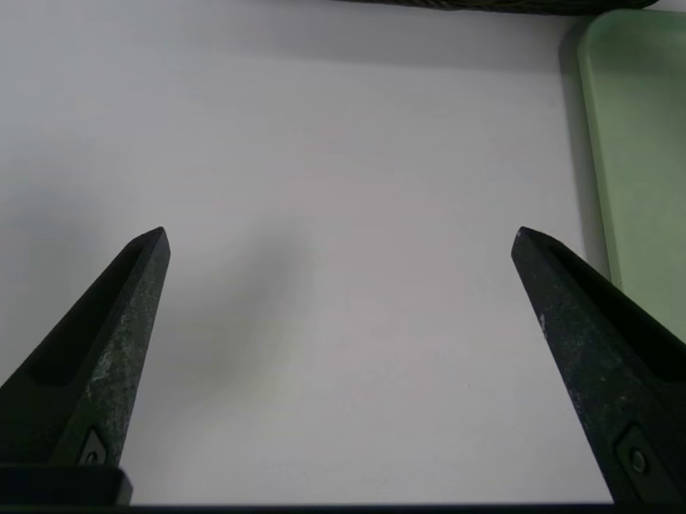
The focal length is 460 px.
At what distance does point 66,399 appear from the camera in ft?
0.219

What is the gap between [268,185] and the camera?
263 millimetres

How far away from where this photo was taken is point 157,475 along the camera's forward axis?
216 millimetres

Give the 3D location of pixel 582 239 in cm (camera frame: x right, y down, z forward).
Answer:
(13.6, -1.0, 27.7)

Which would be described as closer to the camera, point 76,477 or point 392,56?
point 76,477

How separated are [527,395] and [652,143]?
17.5 cm

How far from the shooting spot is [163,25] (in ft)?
0.937

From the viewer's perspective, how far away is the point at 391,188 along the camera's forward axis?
271mm

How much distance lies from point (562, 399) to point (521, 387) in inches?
0.87

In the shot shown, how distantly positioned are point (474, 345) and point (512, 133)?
13.3 cm

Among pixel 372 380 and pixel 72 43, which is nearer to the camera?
pixel 372 380

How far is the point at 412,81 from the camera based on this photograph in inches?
11.58

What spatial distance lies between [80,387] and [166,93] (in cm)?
24.5

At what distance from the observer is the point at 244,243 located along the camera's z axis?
25.2cm

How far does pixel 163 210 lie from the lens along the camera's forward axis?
0.825 feet

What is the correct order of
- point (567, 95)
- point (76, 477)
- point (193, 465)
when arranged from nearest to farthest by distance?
point (76, 477)
point (193, 465)
point (567, 95)

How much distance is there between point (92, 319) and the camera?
8.4cm

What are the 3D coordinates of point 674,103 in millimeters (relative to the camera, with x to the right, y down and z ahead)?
(207, -96, 307)

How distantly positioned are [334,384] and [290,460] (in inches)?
1.68

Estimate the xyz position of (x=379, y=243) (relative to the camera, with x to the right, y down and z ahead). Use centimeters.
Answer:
(2.0, -0.8, 26.1)

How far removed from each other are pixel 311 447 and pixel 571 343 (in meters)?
0.162

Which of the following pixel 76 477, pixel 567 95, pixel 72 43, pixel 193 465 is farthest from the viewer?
pixel 567 95

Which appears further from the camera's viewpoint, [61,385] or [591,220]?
[591,220]
